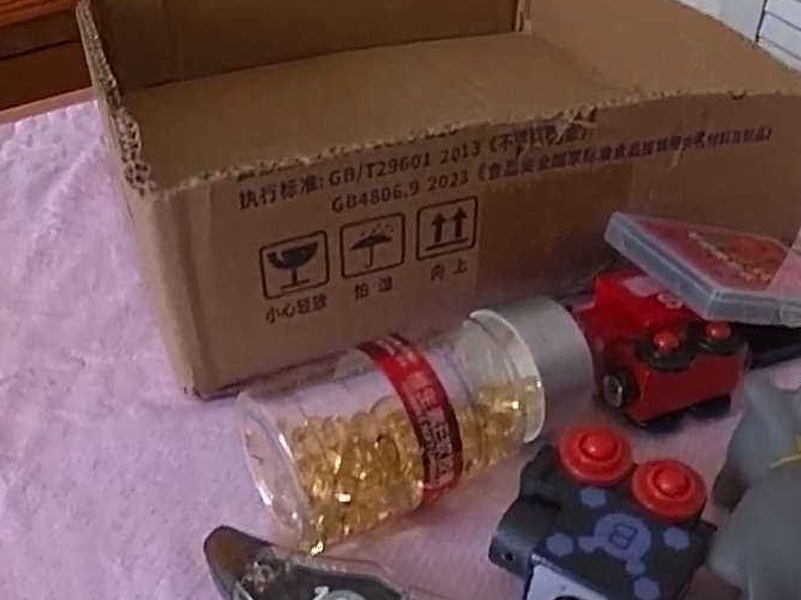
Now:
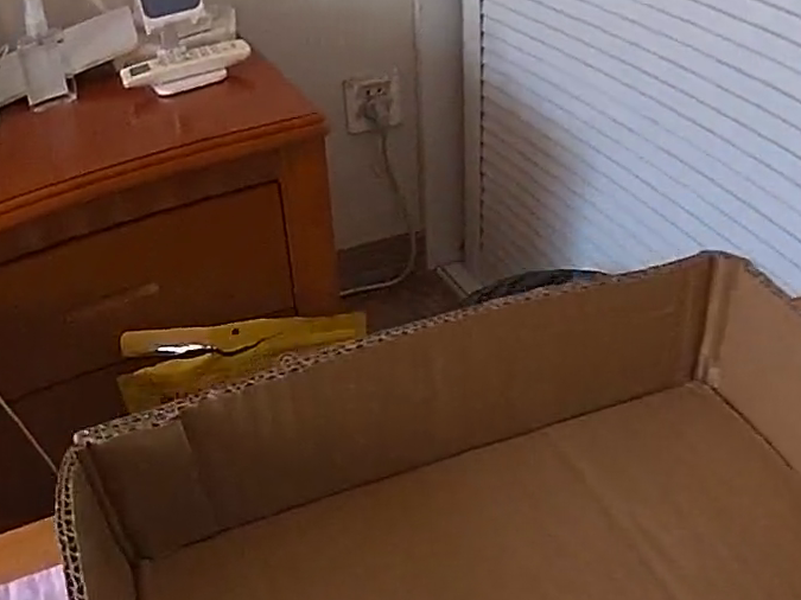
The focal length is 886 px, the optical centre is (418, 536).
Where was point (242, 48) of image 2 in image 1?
out of view
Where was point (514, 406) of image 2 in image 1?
[377, 22]
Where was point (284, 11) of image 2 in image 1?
out of view
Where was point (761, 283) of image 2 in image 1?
out of view
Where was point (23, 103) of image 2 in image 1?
out of view
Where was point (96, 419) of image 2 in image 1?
hidden
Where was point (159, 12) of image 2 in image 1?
out of view
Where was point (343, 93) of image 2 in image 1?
out of view
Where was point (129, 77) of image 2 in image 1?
out of view
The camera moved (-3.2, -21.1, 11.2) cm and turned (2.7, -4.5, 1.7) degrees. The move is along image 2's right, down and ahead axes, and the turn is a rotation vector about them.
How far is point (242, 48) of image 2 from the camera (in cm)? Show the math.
In image 1: out of view, so can't triangulate
Depth ~ 80.9 cm
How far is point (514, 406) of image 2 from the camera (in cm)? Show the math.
In image 1: (377, 22)
Lens distortion: too large to triangulate
Depth ~ 32.7 cm
